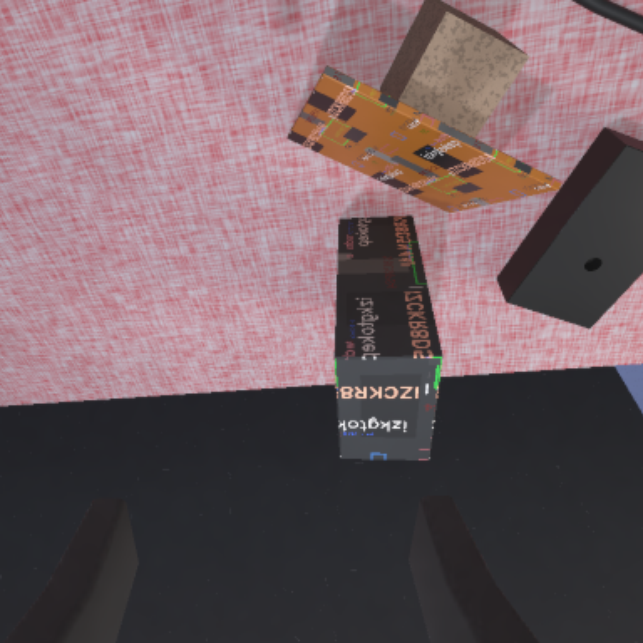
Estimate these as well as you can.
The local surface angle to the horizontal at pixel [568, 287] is 0 degrees.
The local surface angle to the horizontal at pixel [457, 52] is 0 degrees.
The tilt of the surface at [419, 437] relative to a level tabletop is 0 degrees.
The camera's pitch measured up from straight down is 39 degrees.
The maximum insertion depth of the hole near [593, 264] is 0.9 cm.
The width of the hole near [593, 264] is 1.0 cm.
